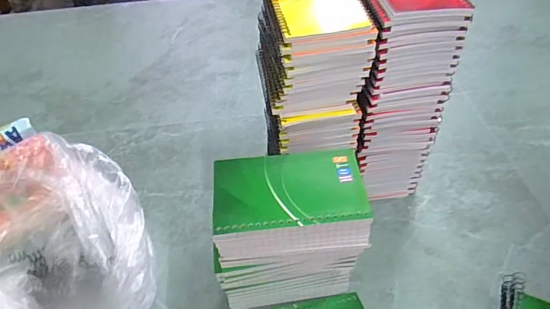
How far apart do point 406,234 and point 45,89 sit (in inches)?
28.97

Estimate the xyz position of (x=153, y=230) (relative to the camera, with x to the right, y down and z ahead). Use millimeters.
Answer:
(-167, 104, 607)

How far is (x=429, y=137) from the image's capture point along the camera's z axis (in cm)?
54.3

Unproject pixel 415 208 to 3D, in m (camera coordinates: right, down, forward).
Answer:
(0.193, 0.074, 0.611)

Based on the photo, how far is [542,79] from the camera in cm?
81.7

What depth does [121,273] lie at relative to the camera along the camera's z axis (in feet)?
1.610

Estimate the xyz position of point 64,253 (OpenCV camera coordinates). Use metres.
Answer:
(-0.267, 0.125, 0.562)

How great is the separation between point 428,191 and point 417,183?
2.2 cm

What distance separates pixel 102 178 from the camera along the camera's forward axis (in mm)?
577

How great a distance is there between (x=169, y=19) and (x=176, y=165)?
0.499 metres

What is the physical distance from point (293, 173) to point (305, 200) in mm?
33

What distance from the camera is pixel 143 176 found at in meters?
0.688

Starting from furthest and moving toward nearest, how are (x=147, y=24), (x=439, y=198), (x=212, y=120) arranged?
(x=147, y=24)
(x=212, y=120)
(x=439, y=198)

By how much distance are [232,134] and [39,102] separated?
1.329ft

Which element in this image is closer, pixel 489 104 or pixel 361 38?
pixel 361 38

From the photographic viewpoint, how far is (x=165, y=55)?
93.4 centimetres

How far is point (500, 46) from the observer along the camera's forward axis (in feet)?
2.992

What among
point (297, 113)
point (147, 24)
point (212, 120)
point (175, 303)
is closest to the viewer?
point (297, 113)

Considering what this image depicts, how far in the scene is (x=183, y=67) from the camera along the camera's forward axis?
902 mm

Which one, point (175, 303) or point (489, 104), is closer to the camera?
point (175, 303)

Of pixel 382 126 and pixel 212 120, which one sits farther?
pixel 212 120

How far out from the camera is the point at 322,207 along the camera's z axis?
14.61 inches

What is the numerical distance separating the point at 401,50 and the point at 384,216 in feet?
0.806
